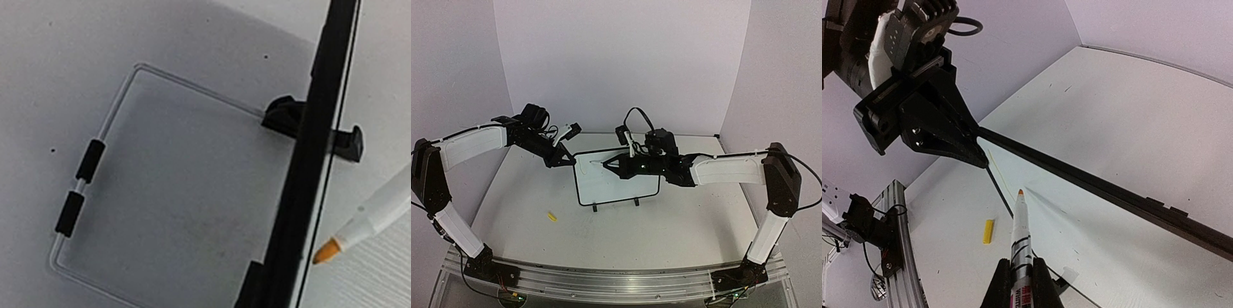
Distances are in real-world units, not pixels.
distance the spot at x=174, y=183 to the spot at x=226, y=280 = 72 millimetres
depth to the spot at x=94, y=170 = 314 millimetres
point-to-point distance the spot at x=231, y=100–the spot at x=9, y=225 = 177 millimetres
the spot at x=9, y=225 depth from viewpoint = 291 millimetres
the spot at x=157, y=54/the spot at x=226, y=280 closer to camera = the spot at x=226, y=280
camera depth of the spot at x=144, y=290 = 283 millimetres
